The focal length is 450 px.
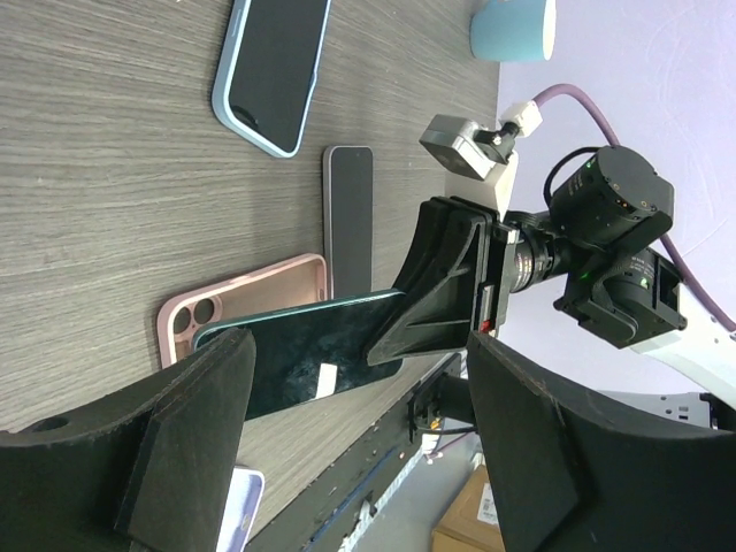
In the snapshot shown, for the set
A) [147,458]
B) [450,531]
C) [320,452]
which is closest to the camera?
[147,458]

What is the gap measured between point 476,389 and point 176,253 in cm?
19.3

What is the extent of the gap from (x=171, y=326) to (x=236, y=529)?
174mm

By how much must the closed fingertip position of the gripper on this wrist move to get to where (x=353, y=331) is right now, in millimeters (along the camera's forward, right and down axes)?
(151, -7, 17)

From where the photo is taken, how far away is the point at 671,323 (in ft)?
1.13

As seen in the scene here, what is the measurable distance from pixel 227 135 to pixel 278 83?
52mm

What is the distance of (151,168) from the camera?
0.24 m

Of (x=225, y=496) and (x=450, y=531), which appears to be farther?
(x=450, y=531)

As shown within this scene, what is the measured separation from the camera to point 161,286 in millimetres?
251

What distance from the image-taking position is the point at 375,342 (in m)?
0.31

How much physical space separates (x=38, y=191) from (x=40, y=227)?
1.5 centimetres

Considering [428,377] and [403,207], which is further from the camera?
[428,377]

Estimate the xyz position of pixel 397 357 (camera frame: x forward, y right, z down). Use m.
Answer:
(0.319, 0.020, 0.055)

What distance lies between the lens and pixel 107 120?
213mm

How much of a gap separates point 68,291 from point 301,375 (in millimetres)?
138

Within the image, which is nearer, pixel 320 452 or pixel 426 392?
pixel 320 452

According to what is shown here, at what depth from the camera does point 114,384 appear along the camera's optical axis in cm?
23.2

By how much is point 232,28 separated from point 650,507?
0.965ft

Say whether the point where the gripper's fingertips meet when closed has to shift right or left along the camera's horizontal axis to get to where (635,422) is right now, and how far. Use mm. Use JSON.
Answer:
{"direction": "right", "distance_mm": 44}

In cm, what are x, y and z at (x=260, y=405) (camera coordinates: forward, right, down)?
(27.8, -6.7, 7.8)

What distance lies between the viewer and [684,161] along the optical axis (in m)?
0.72

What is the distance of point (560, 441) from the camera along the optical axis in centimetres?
7.7

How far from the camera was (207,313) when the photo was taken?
0.28m

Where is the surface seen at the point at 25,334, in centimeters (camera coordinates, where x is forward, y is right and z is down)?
(19.4, -14.9, 2.4)

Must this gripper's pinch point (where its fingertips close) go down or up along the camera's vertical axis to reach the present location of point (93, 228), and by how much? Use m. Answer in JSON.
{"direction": "up", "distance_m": 0.042}

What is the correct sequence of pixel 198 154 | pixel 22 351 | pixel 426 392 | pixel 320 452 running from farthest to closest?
pixel 426 392 → pixel 320 452 → pixel 198 154 → pixel 22 351

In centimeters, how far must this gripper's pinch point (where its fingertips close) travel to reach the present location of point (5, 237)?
15.4
